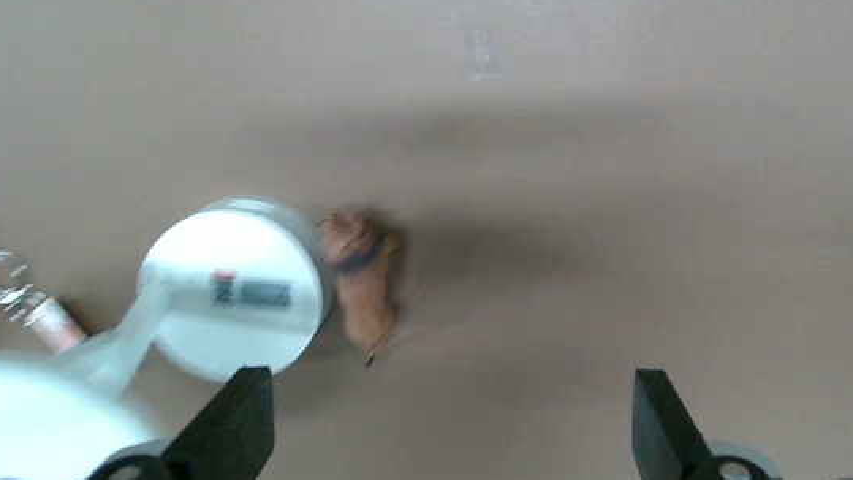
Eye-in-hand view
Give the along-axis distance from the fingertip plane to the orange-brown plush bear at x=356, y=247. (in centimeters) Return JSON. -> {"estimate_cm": 19.3}
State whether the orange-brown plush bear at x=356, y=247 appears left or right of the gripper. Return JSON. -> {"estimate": "left"}
